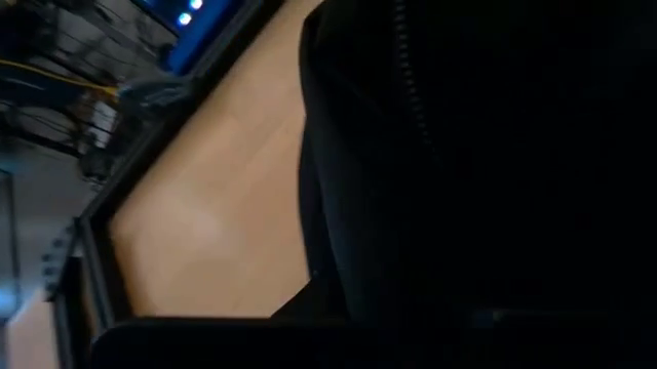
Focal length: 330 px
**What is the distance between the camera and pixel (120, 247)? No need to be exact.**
32 centimeters.

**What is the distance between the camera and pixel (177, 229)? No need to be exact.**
29 centimeters.

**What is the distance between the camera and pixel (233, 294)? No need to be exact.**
24 centimeters.

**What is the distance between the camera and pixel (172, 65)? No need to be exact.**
32 centimeters.

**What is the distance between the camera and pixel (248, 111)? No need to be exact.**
29 centimeters.

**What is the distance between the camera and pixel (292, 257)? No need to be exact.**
22 centimeters.

